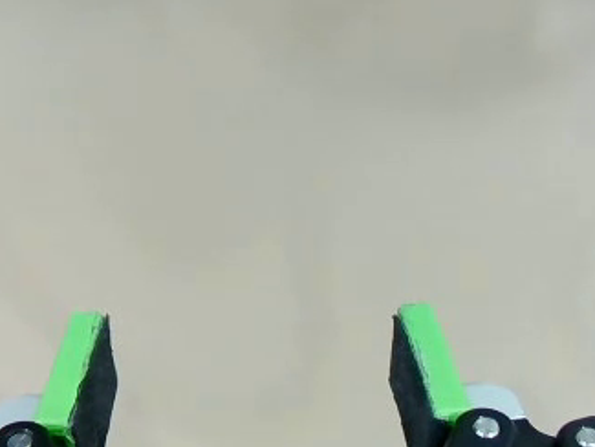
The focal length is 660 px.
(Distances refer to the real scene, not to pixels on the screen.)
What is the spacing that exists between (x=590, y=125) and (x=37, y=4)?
43.1cm

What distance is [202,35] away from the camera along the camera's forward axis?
18.33 inches

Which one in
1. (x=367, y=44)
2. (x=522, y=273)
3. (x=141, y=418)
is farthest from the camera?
(x=367, y=44)

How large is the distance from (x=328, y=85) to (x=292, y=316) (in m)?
0.16

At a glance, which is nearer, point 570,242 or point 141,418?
point 141,418

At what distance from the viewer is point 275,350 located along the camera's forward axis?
0.38 m

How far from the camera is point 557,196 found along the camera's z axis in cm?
42.3

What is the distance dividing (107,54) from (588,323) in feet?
1.24

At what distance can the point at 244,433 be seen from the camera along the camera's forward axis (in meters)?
0.37

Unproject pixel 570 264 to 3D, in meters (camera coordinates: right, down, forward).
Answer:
(0.176, 0.029, 0.406)

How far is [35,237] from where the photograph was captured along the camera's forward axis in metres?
0.41

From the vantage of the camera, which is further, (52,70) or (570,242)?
(52,70)

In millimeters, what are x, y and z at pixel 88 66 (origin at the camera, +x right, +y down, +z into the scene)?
(-150, -112, 454)

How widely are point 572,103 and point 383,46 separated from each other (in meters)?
0.14

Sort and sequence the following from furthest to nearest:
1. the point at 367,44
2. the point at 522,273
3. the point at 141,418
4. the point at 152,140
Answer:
1. the point at 367,44
2. the point at 152,140
3. the point at 522,273
4. the point at 141,418

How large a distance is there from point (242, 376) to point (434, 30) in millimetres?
282

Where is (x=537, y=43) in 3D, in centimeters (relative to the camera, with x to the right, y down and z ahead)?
(18.4, -13.3, 47.0)

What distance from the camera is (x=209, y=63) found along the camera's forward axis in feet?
1.50

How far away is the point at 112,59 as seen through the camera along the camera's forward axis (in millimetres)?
457

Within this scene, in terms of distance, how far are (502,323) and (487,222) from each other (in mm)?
66

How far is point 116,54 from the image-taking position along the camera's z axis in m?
0.46

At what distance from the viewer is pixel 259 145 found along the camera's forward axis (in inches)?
17.02

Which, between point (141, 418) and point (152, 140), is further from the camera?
point (152, 140)
